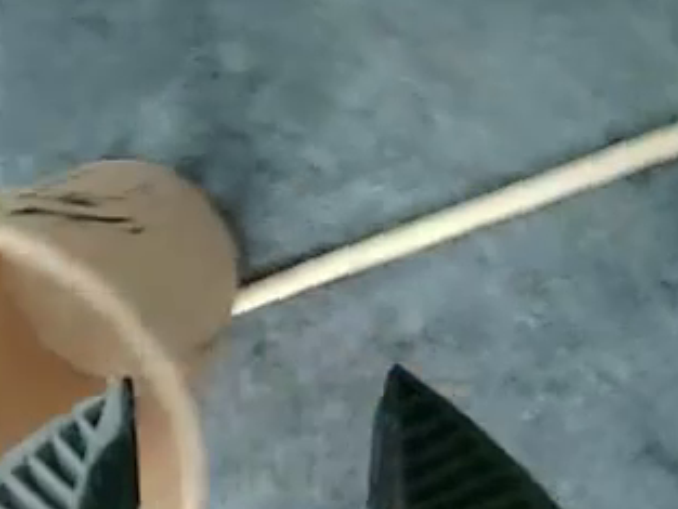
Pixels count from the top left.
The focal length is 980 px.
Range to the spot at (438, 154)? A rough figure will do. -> 9 in
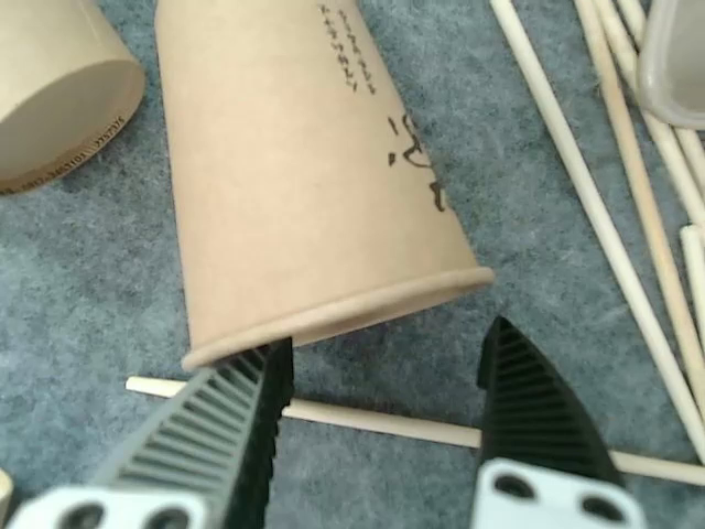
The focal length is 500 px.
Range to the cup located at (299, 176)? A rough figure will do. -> 4 in
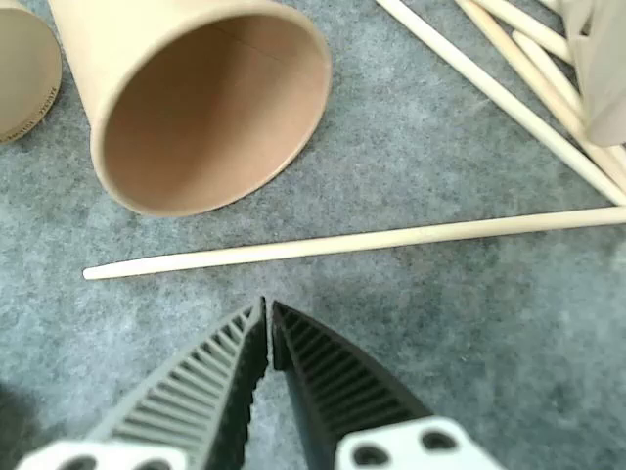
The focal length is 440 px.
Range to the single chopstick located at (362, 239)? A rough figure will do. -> 6 in
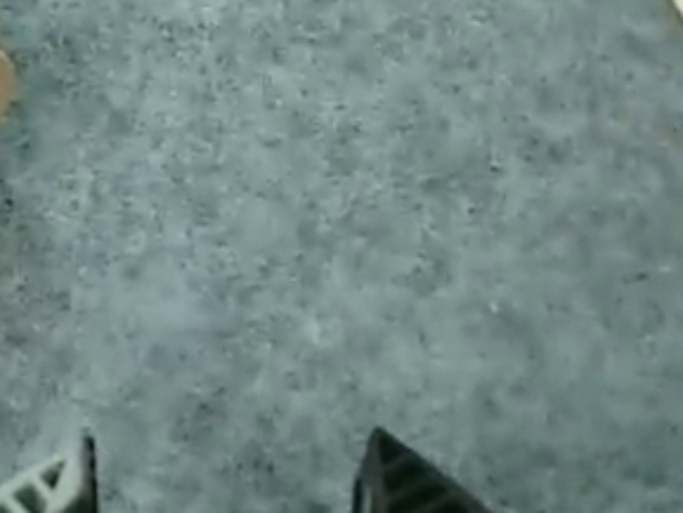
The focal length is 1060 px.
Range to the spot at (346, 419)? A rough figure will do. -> 7 in
